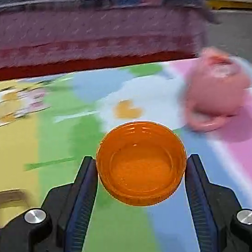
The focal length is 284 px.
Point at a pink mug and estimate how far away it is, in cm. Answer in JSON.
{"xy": [215, 90], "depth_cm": 31.5}
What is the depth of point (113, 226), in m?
0.22
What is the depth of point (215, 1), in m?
2.50
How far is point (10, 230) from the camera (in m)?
0.07
